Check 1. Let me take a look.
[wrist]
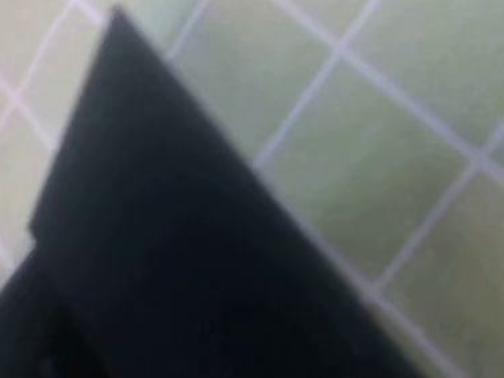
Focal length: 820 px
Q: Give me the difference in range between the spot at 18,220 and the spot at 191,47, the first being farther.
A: 40 millimetres
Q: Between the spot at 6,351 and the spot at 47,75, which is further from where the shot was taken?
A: the spot at 47,75
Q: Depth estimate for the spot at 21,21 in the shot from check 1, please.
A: 313 millimetres
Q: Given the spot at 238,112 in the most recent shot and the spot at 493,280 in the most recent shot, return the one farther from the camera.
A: the spot at 238,112 in the most recent shot
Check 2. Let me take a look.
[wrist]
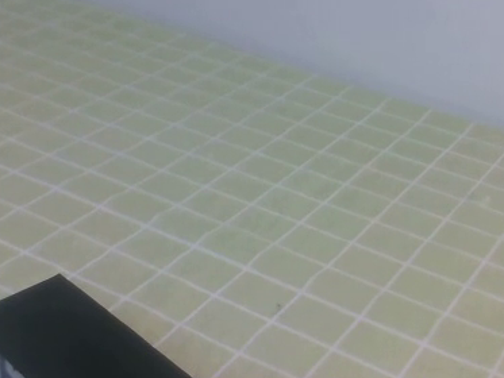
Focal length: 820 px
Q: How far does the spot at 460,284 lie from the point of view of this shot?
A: 620 millimetres
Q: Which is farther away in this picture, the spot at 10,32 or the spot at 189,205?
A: the spot at 10,32
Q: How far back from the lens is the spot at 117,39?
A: 1040 millimetres
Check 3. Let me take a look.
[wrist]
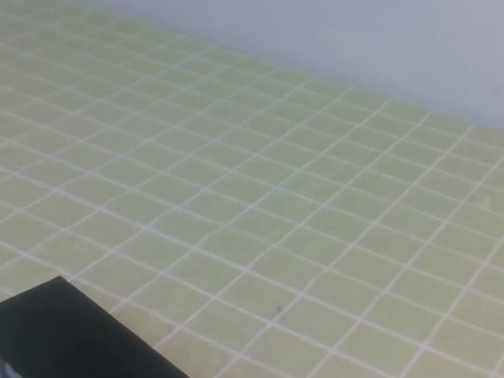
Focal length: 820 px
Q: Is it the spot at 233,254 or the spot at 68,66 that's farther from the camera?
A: the spot at 68,66
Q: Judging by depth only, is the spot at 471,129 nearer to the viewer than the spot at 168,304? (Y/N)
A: N
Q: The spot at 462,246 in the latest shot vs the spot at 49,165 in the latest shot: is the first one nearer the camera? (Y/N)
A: Y
